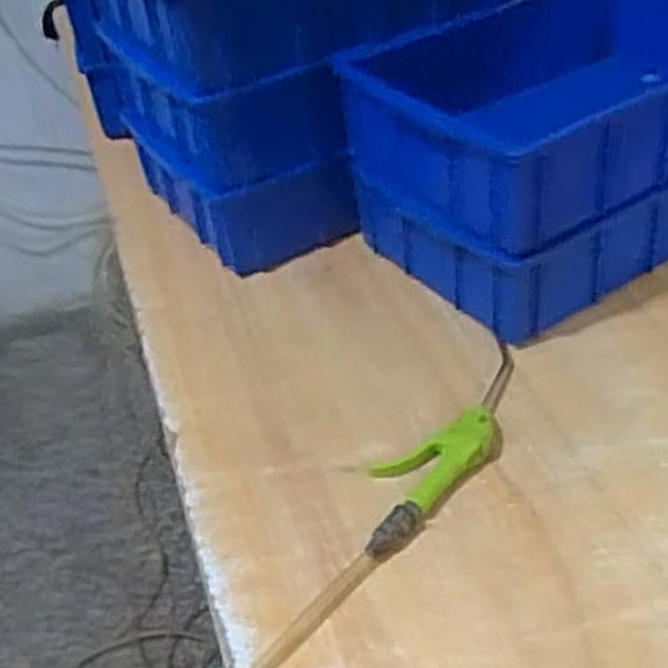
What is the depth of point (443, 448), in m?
0.79
